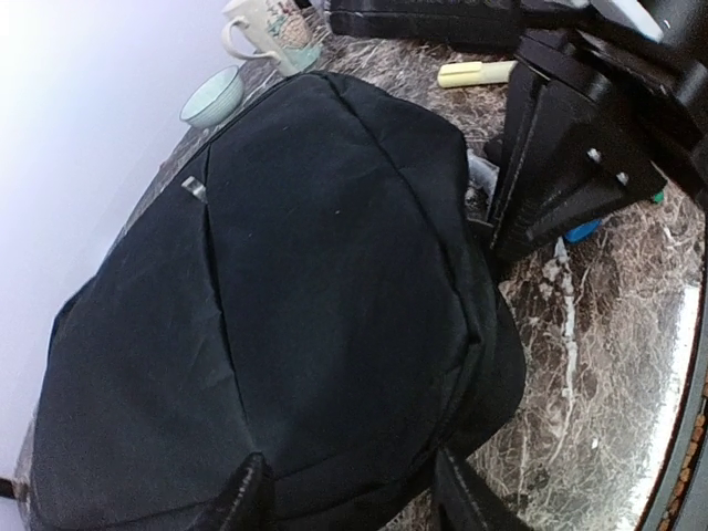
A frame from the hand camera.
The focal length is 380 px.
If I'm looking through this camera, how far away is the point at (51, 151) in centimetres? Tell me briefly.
The point at (51, 151) sits about 45.5 cm away.
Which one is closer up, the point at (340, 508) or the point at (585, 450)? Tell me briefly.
the point at (340, 508)
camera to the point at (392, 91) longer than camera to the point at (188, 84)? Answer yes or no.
no
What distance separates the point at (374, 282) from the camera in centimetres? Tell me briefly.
About 14.1 cm from the camera.
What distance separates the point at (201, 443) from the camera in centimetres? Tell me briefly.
Maybe 14.9 cm.
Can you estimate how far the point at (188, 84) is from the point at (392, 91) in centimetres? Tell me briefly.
roughly 44.8 cm
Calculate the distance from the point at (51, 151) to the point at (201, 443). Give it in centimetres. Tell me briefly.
That's roughly 56.6 cm.
